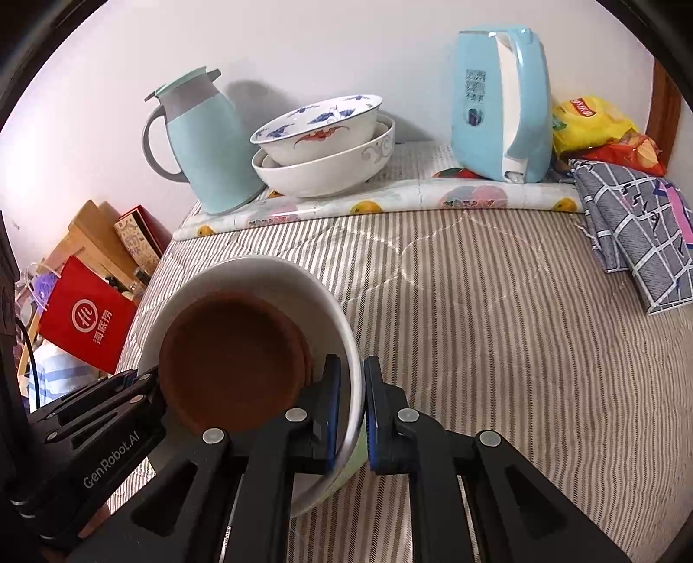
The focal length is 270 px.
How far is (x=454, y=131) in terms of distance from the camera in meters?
0.29

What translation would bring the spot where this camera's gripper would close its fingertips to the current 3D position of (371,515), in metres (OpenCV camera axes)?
(0.013, 0.122, 0.015)

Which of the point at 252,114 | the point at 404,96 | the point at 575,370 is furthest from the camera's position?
the point at 252,114

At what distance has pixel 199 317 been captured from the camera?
11.5cm

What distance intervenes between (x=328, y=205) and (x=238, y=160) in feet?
0.58

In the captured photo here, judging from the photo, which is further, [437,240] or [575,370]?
[437,240]

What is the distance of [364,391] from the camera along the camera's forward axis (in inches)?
3.39

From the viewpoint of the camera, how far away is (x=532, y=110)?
15.2cm

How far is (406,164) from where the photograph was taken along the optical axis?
0.35 metres

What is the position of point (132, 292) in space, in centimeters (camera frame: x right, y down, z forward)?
(-60.8, -0.9, 55.5)

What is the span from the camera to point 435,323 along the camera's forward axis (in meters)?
0.22

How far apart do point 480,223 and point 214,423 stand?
0.971 ft

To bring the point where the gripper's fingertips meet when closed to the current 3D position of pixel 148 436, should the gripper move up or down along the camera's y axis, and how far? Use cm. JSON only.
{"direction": "down", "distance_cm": 2.0}

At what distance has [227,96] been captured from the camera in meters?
0.33

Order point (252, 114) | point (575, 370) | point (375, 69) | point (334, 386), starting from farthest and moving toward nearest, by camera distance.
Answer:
point (252, 114), point (375, 69), point (575, 370), point (334, 386)

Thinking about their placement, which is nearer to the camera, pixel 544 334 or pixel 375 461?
pixel 375 461

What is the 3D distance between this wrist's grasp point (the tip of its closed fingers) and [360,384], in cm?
4.4

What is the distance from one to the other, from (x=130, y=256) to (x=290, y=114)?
716 mm

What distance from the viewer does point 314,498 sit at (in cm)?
6.9

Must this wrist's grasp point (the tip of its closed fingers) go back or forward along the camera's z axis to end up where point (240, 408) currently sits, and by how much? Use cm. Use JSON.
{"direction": "back", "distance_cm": 1.8}

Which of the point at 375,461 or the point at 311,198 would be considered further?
the point at 311,198

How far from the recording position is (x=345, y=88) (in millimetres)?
328

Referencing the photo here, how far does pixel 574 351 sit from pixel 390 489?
18.8 centimetres

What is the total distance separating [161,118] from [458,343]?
0.64 m

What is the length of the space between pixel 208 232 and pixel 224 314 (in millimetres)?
301

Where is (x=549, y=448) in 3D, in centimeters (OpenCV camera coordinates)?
(15.0, 11.6, 13.5)

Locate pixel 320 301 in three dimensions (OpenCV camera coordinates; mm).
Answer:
(-13, 3, 111)
